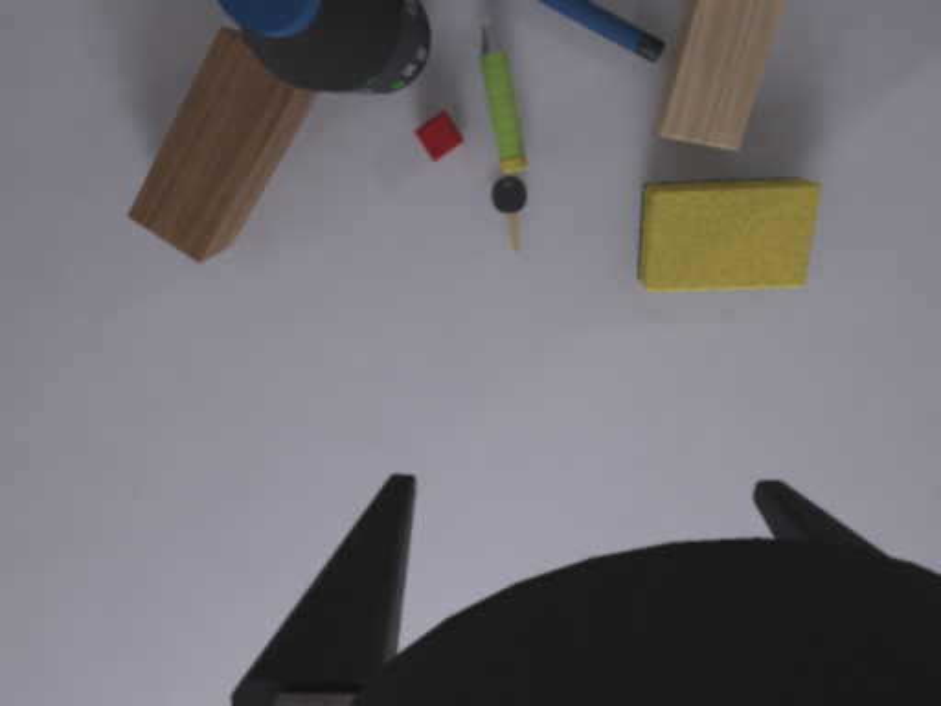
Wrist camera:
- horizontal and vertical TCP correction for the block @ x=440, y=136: left: 4 centimeters, then up: 5 centimeters
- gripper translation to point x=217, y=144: left: 16 centimeters, then up: 5 centimeters, then forward: 25 centimeters
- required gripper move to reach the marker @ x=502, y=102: left: 1 centimeter, then up: 7 centimeters, then forward: 28 centimeters
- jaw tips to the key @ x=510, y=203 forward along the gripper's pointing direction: 29 centimeters
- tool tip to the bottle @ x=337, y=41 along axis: 14 centimeters
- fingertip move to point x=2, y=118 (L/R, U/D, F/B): left: 32 centimeters, then up: 6 centimeters, then forward: 30 centimeters
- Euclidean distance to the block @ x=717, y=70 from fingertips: 30 centimeters
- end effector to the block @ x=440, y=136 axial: 27 centimeters
